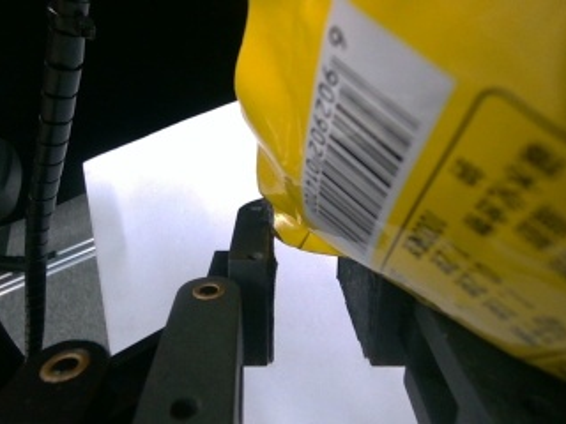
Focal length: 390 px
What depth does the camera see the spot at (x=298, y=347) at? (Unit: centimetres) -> It's roughly 21.3 centimetres from the lens.
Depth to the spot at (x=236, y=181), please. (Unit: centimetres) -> Maybe 30.9 centimetres.
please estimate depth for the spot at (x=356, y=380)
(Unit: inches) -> Looks like 7.7 inches.
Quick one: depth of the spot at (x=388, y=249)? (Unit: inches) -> The depth is 2.5 inches.
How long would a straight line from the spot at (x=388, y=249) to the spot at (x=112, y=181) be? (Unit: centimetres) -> Straight line: 32.0 centimetres.
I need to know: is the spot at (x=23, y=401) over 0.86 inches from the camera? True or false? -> true
